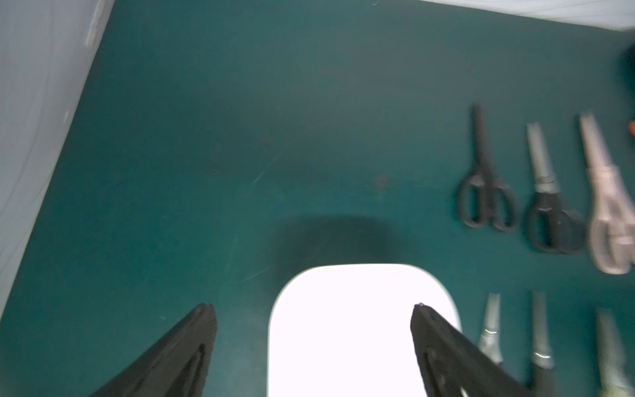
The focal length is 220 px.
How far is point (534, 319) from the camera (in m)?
0.263
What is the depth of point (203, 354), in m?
0.087
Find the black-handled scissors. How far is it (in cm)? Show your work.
Pixel: (481, 181)
Opposite edges: (478, 103), (487, 223)
Apparent size = √((487 - 478)² + (223 - 103)²) = 120 px
Physical size ≈ 16.4 cm
Depth = focal length × physical size / apparent size = 220 × 16.4 / 120 = 30.1 cm
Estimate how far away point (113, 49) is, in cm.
31.2
